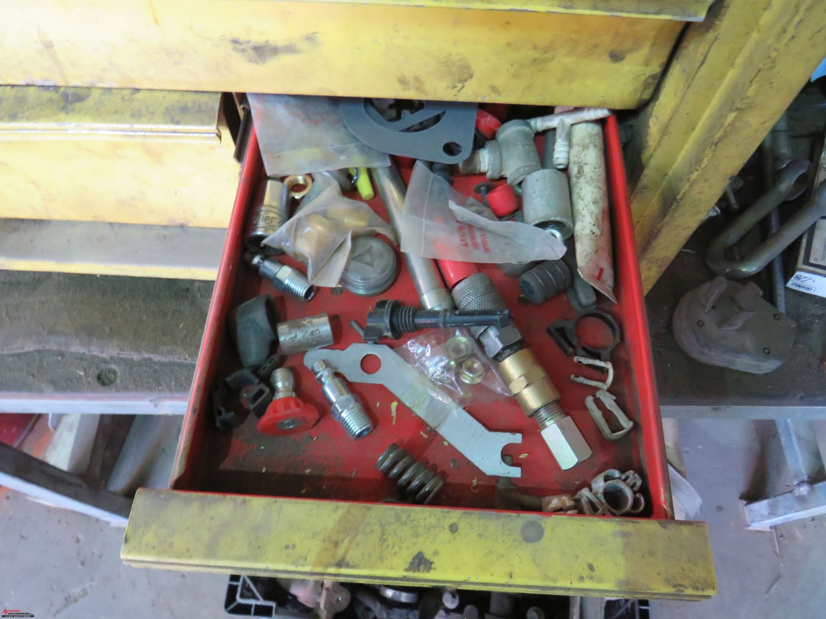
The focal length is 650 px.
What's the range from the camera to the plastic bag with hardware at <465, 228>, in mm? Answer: 427 millimeters
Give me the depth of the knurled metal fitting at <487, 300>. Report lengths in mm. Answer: 393 millimeters
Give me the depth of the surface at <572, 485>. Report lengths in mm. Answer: 362 millimeters
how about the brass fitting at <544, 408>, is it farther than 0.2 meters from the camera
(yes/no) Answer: yes
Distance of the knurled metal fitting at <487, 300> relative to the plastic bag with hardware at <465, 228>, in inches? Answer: 2.3 inches
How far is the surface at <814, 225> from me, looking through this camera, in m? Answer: 0.585 meters
